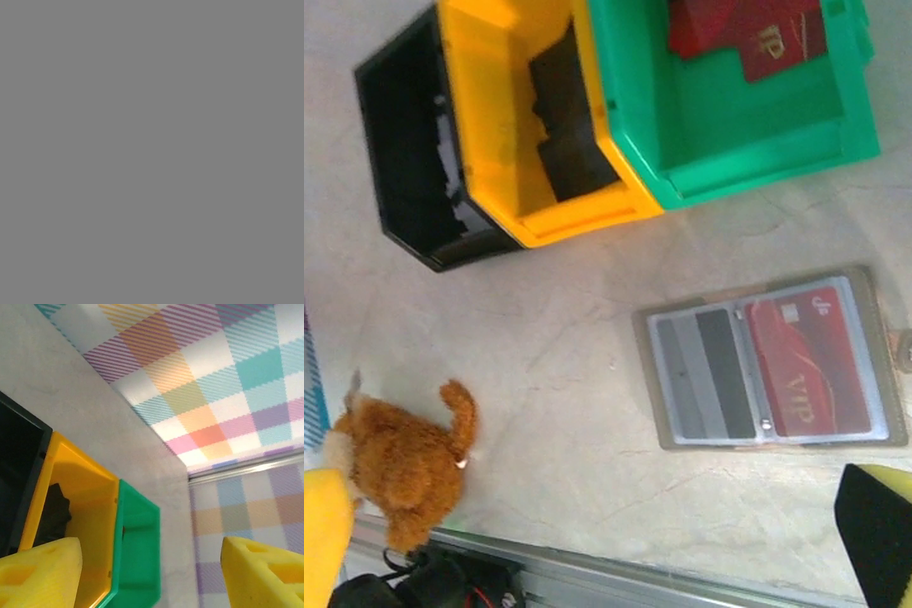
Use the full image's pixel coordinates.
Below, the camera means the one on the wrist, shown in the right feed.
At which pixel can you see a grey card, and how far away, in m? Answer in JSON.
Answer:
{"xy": [705, 375], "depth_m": 0.335}

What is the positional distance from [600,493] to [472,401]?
0.162 meters

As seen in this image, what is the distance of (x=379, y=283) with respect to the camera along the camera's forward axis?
568 millimetres

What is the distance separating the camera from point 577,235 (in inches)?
15.55

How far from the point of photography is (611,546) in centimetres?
41.5

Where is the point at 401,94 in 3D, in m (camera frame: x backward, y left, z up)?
(-0.424, 0.181, 0.183)

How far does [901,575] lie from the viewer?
0.077 meters

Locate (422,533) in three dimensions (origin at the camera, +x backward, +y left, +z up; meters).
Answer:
(-0.463, 0.177, -0.219)

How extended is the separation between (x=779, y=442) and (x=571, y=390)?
17.5 centimetres

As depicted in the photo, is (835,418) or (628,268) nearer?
(835,418)

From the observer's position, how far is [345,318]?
2.056 feet

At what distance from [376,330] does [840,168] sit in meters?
0.519

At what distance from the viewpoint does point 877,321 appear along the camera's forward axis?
0.280 m

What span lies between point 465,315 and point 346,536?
40.5 centimetres

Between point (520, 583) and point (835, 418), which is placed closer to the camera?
point (835, 418)

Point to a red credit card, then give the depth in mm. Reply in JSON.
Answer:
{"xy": [816, 362], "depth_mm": 297}

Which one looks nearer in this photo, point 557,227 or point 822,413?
point 822,413

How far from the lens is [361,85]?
1.321 feet

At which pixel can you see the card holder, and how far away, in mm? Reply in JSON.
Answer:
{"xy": [769, 361], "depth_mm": 311}

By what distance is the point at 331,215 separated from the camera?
0.613 metres
